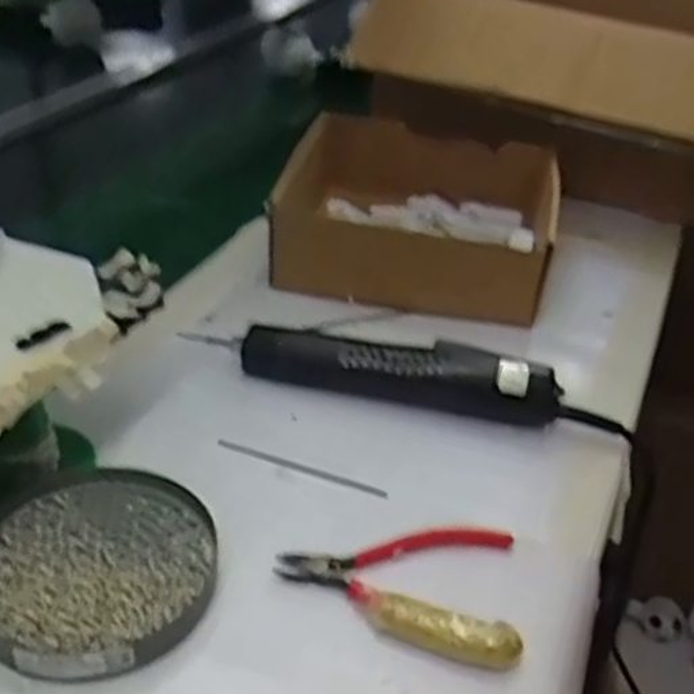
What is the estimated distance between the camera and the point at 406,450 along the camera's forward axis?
1.719ft

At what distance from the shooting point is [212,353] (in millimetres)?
562

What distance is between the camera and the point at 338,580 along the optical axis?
42.6 cm

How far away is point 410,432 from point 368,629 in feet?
0.510

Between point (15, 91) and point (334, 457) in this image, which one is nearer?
point (334, 457)

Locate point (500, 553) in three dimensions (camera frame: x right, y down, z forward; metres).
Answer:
(0.080, 0.108, 0.453)

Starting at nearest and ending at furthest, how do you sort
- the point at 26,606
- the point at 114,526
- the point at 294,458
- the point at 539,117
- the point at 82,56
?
1. the point at 26,606
2. the point at 114,526
3. the point at 294,458
4. the point at 539,117
5. the point at 82,56

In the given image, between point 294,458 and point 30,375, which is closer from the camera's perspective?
point 30,375

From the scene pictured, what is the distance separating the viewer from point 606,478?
51.5cm

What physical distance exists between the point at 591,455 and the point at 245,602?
0.772 ft

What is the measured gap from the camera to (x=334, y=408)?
54.4 centimetres

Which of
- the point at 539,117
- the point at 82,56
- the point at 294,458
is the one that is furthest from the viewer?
the point at 82,56

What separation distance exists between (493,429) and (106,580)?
25.0 cm

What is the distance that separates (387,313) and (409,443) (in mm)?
139

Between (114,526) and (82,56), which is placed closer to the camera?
(114,526)

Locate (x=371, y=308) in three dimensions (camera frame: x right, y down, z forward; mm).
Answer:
(18, -28, 641)

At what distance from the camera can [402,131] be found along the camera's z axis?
0.762 metres

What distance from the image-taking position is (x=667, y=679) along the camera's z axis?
1274 millimetres

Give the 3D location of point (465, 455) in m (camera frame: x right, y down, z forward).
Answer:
(0.072, 0.066, 0.529)

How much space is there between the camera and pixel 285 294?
64.9 centimetres

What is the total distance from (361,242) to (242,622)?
287 millimetres

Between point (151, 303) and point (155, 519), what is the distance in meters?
0.111

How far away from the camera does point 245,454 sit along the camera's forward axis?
0.503 meters
